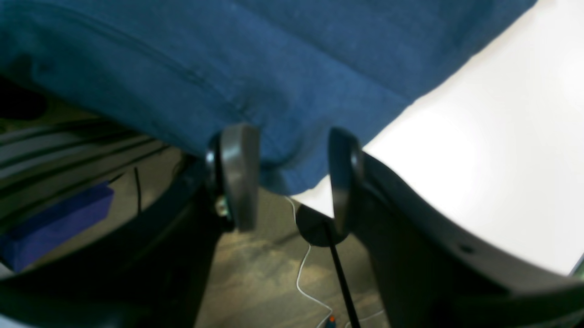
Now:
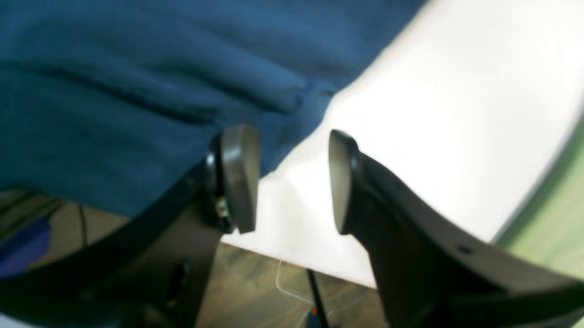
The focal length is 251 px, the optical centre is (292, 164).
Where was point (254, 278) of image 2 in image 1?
[276, 276]
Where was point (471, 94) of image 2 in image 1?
out of view
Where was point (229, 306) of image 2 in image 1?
[248, 303]
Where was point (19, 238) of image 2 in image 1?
[82, 199]
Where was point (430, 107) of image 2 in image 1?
[566, 70]
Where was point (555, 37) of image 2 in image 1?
out of view
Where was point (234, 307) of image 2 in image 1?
[252, 304]
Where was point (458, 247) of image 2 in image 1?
on the gripper
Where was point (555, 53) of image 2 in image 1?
out of view
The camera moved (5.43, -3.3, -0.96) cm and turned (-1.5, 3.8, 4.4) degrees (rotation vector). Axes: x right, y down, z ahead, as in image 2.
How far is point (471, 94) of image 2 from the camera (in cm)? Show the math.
In image 1: out of view, so can't triangulate
Depth by eye: about 15.6 cm
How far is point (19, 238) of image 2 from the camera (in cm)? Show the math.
In image 1: (82, 199)
Lens distortion: too large to triangulate
Depth by eye: about 27.7 cm
